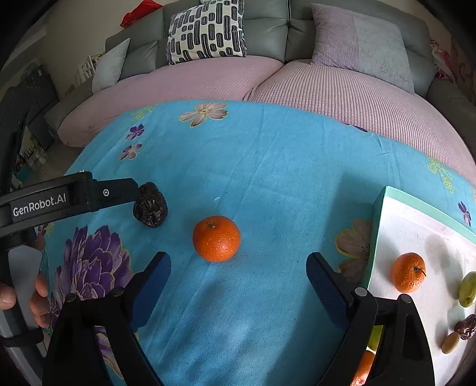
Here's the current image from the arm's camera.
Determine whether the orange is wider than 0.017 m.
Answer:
Yes
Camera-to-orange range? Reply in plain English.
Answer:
I'd estimate 0.133 m.
